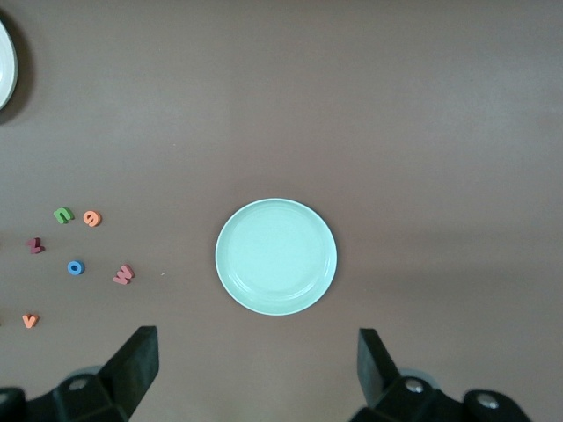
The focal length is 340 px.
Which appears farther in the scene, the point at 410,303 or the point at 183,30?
the point at 410,303

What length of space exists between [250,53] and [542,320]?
2.160 ft

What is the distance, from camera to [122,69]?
1.768 feet

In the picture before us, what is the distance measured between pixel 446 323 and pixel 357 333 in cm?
15.4

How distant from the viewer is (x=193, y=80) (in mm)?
537

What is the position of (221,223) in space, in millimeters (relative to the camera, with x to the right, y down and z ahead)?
(-105, 19, 573)

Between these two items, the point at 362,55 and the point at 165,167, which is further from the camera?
the point at 165,167

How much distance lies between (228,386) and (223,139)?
0.445 meters

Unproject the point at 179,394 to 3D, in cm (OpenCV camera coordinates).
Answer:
(-19.5, 34.0, 63.0)

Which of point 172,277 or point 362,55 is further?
point 172,277

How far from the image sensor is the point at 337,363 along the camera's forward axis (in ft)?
1.989

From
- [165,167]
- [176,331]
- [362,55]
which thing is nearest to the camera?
[362,55]

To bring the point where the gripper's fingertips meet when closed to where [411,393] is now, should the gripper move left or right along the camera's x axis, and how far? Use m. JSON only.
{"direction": "right", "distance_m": 0.049}

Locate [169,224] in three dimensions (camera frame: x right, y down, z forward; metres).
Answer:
(-0.194, 0.021, 0.577)

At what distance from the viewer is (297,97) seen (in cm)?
53.5

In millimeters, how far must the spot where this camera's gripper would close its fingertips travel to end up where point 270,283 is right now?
423

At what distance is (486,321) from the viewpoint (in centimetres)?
58.1

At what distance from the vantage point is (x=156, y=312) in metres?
0.605

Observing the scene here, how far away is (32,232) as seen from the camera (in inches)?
23.25

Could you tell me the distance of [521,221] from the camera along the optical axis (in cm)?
55.2

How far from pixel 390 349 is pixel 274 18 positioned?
1.906 ft

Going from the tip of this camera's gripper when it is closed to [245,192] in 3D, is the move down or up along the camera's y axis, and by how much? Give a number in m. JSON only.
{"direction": "up", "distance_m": 0.093}

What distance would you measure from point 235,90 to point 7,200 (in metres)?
0.439

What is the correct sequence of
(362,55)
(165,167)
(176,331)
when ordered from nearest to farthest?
1. (362,55)
2. (165,167)
3. (176,331)

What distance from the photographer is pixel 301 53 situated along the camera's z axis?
1.719ft

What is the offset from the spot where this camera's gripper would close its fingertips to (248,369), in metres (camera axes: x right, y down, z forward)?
(-0.053, 0.226, 0.452)

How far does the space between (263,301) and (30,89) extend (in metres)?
0.520
